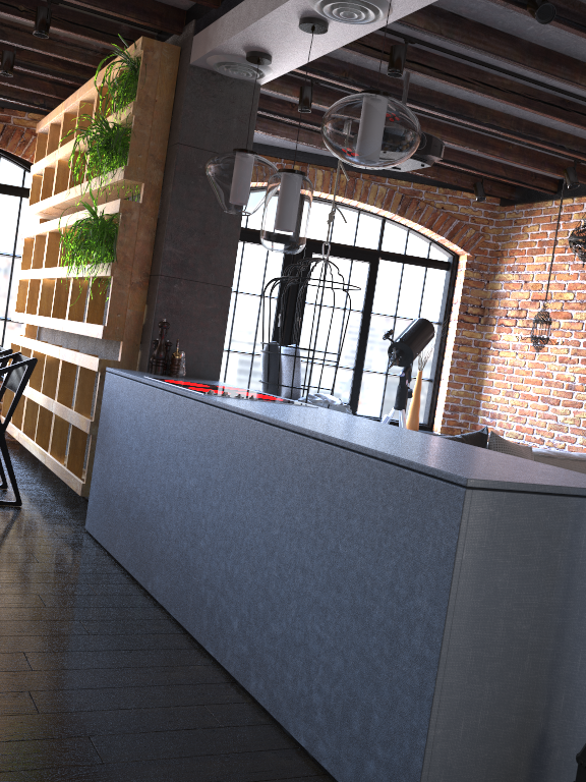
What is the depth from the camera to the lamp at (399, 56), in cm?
462.2
